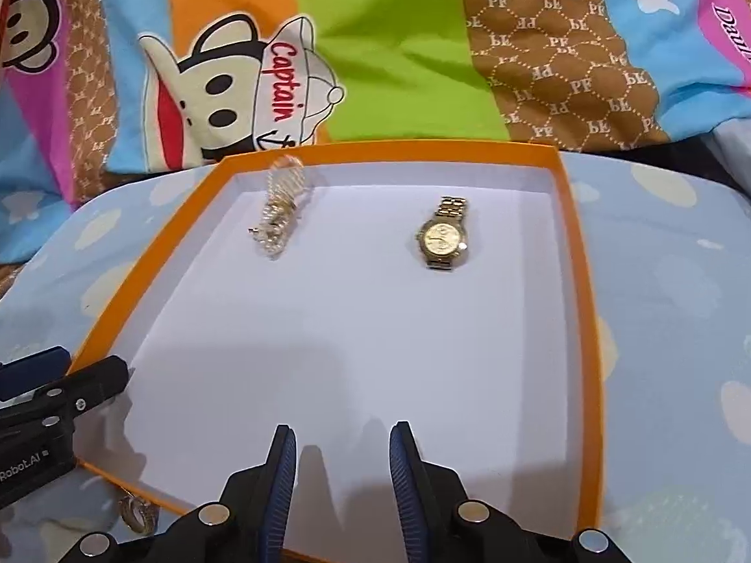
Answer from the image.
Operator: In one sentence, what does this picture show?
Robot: It shows robot gripper fingers at an open, orange-edged white box containing a watch and a bundle of beads, set on patterned bedding-like fabric.
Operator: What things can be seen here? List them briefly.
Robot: Watch, beaded strand, open box, patterned fabrics, ring-like object, robot grippers
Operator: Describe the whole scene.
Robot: A shallow white box or tray with an orange rim sits on light blue fabric with pale spots, holding a bundle of pearl-like beads and a gold-coloured watch. Black gripper fingers reach in from the bottom, and another dark robot part is at the left. Behind the box is a colourful striped fabric with cartoon monkeys.
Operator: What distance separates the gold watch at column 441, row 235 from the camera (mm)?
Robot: As far as I can tell, the gold watch at column 441, row 235 is 179 mm from the camera.
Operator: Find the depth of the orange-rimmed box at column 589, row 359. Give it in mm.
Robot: The orange-rimmed box at column 589, row 359 appears at a camera distance of 123 mm.
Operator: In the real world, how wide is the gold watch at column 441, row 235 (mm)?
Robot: The real width of the gold watch at column 441, row 235 is roughly 23 mm.
